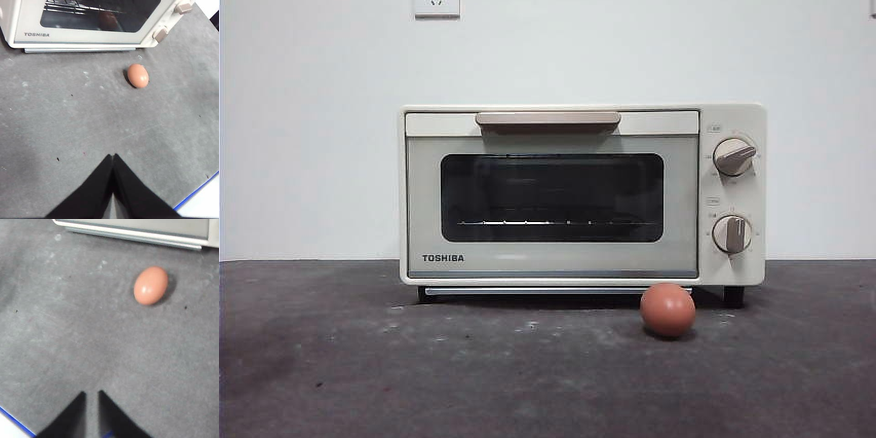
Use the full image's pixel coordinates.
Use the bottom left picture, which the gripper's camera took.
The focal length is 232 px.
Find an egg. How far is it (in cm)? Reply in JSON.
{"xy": [150, 285], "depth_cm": 32.2}
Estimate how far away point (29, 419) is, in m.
0.346
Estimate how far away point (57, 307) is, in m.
0.417
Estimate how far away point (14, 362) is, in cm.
40.1
